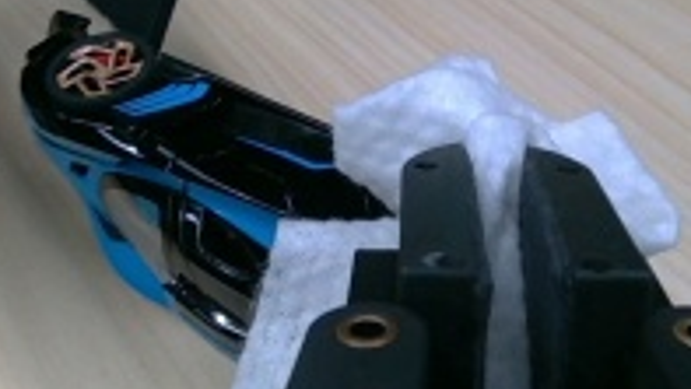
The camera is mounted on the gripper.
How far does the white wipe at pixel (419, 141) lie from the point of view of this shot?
Roughly 9.3 centimetres.

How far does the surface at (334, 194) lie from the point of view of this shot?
Roughly 12.1 centimetres.

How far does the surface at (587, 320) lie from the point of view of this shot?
Roughly 6.9 centimetres.

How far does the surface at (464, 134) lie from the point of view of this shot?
Roughly 9.2 centimetres.

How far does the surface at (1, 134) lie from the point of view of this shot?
Roughly 23.8 centimetres.

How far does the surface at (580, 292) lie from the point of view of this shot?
Roughly 6.8 centimetres.

